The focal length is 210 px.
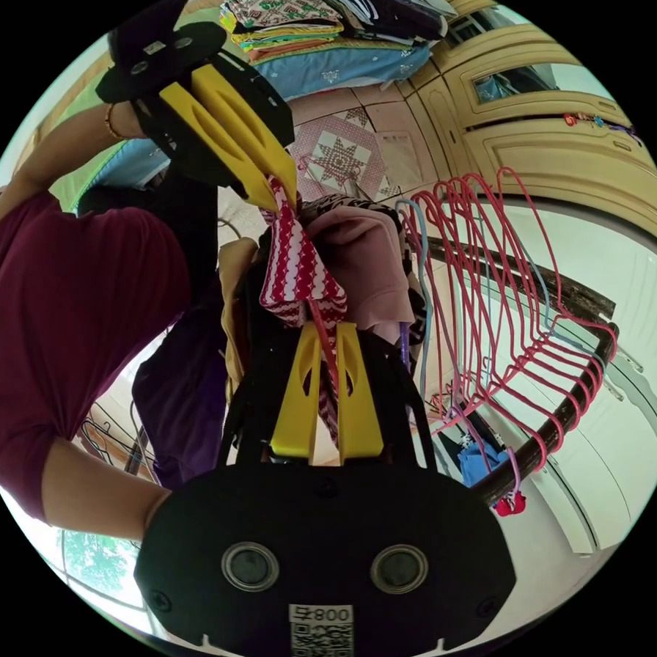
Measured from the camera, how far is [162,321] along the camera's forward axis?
16.14 inches

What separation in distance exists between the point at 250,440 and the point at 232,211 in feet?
5.185

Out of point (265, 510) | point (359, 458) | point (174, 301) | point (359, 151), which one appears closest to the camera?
point (265, 510)

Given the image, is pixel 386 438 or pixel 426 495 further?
pixel 386 438

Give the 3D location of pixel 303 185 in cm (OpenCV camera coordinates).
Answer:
(-16.7, -97.9, 122.3)

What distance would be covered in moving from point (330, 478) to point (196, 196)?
76.0cm

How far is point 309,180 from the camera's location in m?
1.209

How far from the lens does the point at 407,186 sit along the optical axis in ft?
4.518

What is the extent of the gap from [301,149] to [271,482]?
164.9 cm

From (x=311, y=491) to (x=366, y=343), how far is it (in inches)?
2.77

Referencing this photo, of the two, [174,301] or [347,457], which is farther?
[174,301]

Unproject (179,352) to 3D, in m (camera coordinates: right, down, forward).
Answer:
(-0.378, 0.060, 0.446)

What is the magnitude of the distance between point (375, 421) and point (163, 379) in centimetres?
48.7

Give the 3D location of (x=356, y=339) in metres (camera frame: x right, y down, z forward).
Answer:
(0.014, 0.006, 0.103)

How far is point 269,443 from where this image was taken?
61 millimetres

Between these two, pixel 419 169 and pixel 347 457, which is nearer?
pixel 347 457

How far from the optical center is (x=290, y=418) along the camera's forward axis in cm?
6.8

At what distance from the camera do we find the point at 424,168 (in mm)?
1323

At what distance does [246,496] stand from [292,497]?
0.012m

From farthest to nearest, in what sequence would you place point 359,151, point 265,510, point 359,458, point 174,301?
point 359,151 > point 174,301 > point 359,458 > point 265,510

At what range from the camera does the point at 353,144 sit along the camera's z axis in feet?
3.733

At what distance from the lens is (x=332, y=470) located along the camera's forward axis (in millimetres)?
49

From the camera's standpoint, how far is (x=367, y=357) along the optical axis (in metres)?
0.093
